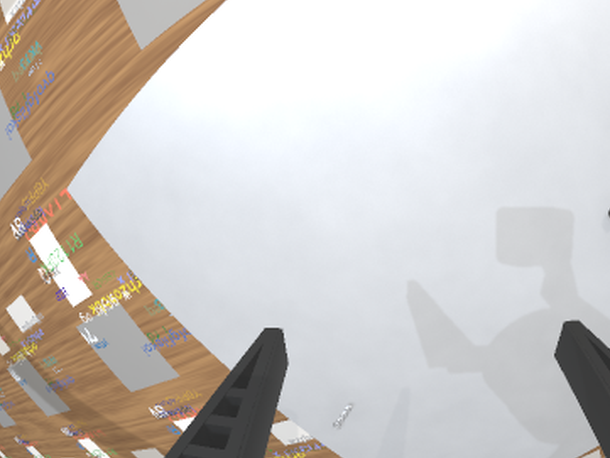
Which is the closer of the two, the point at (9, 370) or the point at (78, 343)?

the point at (78, 343)

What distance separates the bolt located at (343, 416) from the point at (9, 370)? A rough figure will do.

about 14in

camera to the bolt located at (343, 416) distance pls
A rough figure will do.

about 10in

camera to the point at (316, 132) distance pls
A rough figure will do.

about 7in

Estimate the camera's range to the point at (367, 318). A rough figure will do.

about 9in

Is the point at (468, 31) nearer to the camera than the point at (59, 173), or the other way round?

the point at (468, 31)

